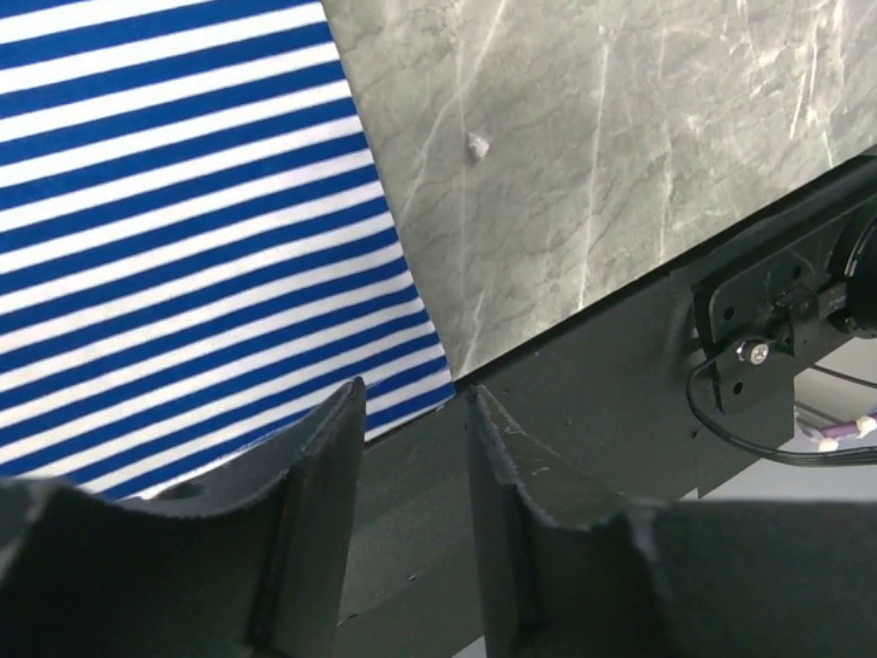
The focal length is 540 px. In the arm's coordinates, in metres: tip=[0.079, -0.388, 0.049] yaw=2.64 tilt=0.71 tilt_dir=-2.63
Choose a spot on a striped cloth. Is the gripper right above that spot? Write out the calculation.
Striped cloth: at (206, 270)
Going straight down, the gripper lands at: (374, 355)
Offset right in the image ≈ -0.050 m
Offset up in the image ≈ 0.032 m
Image right, in the arm's axes = (cos(yaw), sin(yaw)) = (cos(2.64), sin(2.64)) = (-0.877, 0.481)
Image up, in the arm's axes = (-sin(yaw), cos(yaw)) = (-0.481, -0.877)
Move = offset right * image right + offset up * image up = -0.050 * (-0.877, 0.481) + 0.032 * (-0.481, -0.877) = (0.028, -0.052) m
New position = tip + move = (0.079, -0.388) + (0.028, -0.052) = (0.107, -0.440) m
Distance to move = sqrt(0.028^2 + (-0.052)^2) = 0.059 m
Lined up (within 0.02 m)? 0.059 >= 0.02, so no
